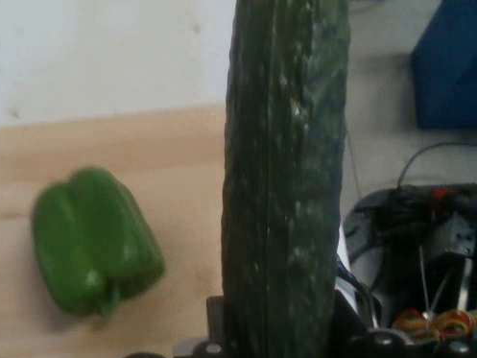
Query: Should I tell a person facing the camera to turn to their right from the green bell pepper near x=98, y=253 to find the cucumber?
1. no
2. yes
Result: 1
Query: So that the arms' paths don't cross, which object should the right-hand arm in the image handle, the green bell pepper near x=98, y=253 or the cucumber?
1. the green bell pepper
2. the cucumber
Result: 2
